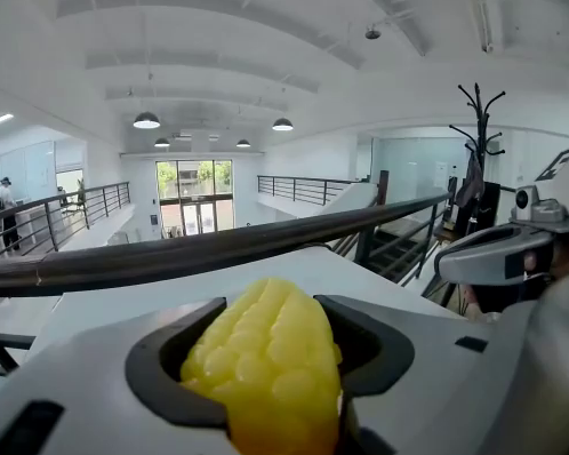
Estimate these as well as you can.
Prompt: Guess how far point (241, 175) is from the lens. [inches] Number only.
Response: 285.8

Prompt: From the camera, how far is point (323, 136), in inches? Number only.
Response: 185.2

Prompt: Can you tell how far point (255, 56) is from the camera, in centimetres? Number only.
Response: 261.4

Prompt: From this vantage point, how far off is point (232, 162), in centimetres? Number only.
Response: 701.7

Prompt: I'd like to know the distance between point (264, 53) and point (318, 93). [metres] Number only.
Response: 2.123

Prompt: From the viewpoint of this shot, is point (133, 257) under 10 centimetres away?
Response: no

